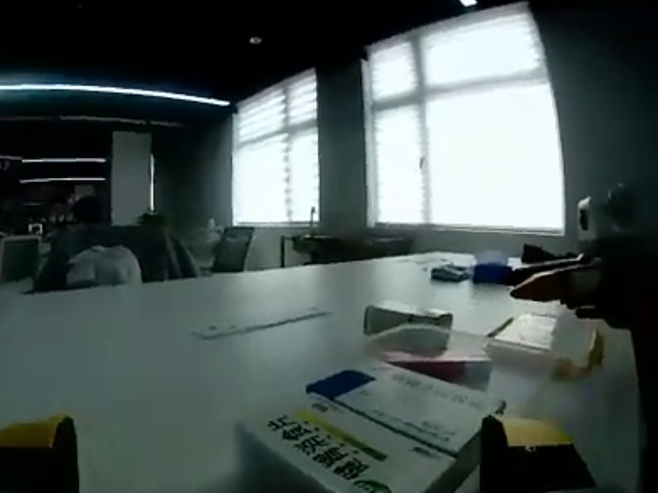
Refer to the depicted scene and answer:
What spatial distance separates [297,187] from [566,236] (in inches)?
119.01

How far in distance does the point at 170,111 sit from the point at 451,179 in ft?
15.378

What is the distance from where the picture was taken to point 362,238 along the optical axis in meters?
3.461

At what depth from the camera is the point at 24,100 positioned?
319.5 centimetres

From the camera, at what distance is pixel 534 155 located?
223.4 centimetres

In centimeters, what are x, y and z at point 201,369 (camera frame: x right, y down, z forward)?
(-15.7, 15.4, 40.6)

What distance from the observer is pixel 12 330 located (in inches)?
17.38

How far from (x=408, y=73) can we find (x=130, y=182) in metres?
4.823

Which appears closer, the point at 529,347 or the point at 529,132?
the point at 529,347

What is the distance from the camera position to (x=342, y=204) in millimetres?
3659

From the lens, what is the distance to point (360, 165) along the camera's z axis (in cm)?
343.5

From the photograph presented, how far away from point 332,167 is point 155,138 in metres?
4.169

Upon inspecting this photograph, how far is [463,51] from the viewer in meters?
2.539

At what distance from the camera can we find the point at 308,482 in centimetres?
14.0

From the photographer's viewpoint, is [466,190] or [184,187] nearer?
[466,190]

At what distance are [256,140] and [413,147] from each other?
257.5 centimetres

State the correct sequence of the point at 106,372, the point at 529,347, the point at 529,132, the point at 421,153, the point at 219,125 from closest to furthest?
1. the point at 106,372
2. the point at 529,347
3. the point at 529,132
4. the point at 421,153
5. the point at 219,125

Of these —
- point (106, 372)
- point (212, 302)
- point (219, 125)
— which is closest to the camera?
point (106, 372)

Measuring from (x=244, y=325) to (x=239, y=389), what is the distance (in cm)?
25.4

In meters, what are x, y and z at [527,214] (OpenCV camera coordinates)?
(1.463, -0.240, 2.318)

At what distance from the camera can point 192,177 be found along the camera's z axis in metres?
6.162

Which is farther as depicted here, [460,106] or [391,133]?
[391,133]

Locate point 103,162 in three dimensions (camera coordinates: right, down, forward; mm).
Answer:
(-3801, -1491, 5098)
